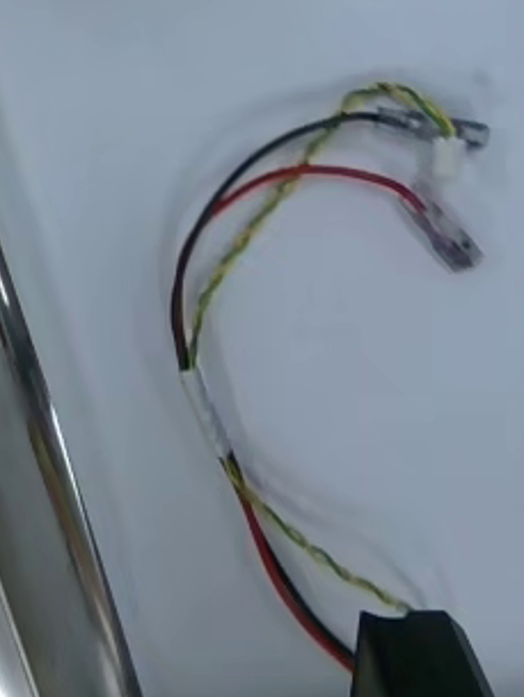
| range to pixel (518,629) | 24.1 centimetres |
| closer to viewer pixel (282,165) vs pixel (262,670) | Pixel (282,165) |
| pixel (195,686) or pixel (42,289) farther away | Pixel (195,686) |
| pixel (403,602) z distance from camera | 23.9 centimetres |
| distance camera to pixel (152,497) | 23.1 centimetres |
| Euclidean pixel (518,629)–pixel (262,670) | 6.5 centimetres |
